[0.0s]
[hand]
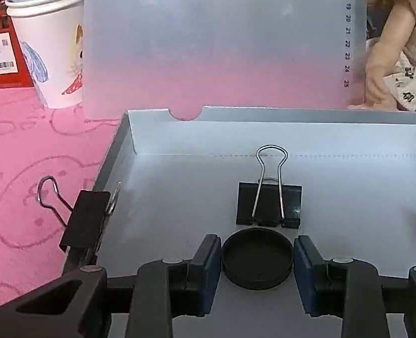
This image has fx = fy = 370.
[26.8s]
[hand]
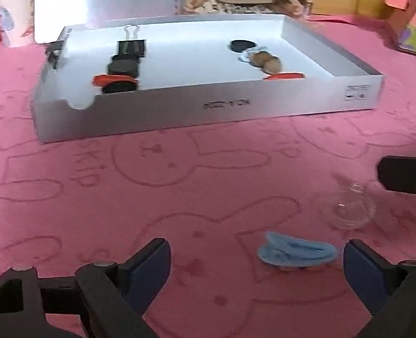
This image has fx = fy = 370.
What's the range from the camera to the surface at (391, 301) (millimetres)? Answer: about 73 mm
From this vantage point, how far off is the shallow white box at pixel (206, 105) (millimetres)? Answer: about 281 mm
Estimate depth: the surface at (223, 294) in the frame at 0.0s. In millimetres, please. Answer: about 162 mm
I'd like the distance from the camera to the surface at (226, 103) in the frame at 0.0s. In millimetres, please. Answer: about 283 mm
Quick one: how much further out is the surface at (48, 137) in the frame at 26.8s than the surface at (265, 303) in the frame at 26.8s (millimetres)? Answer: about 97 mm
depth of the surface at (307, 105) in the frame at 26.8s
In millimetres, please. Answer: about 305 mm
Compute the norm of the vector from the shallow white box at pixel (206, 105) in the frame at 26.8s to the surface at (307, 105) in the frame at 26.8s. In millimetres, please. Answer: about 89 mm
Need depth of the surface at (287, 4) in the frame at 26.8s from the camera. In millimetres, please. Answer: about 500 mm
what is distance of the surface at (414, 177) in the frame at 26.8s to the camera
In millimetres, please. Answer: about 171 mm
